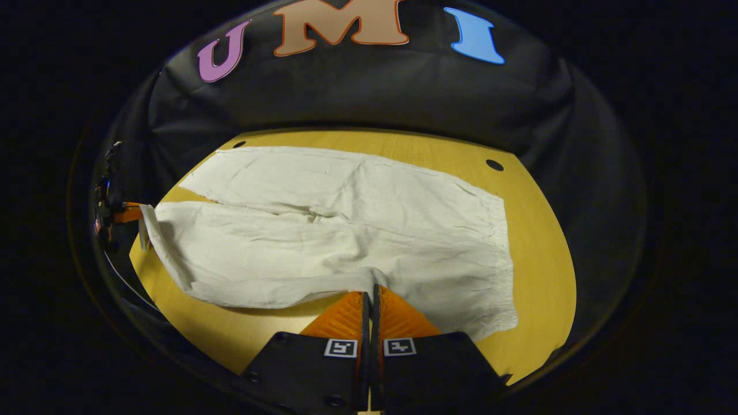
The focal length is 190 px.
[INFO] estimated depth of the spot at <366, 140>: 49 cm.
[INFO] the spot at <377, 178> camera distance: 36 cm.
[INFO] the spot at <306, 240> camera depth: 25 cm.
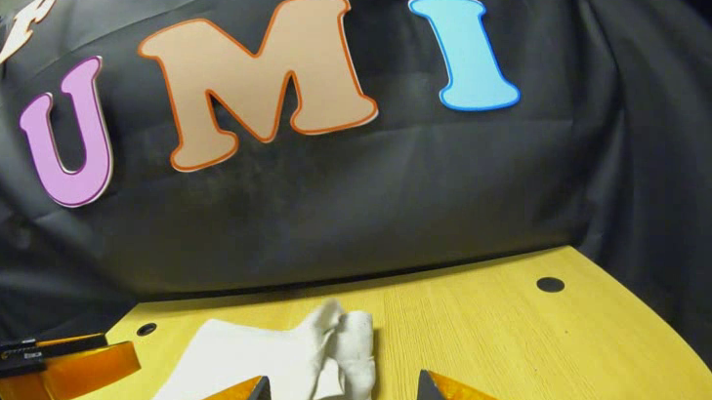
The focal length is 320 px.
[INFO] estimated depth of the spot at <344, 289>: 62 cm.
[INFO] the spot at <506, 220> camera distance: 58 cm.
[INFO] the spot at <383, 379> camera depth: 36 cm.
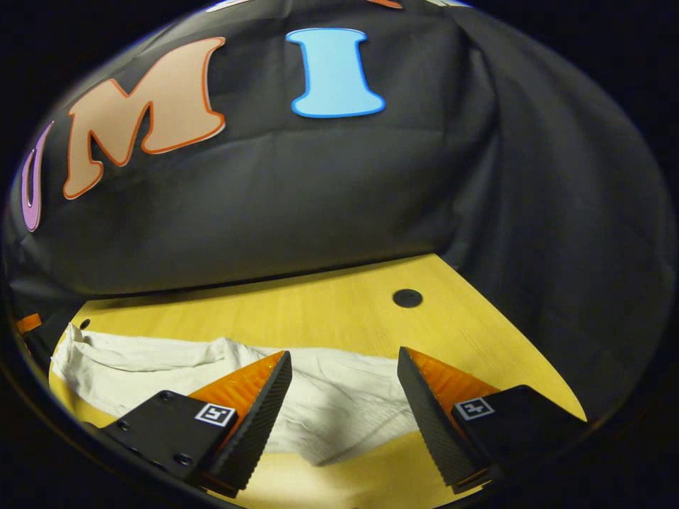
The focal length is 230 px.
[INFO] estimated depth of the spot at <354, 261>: 47 cm.
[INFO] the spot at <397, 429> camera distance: 16 cm.
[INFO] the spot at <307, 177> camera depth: 36 cm.
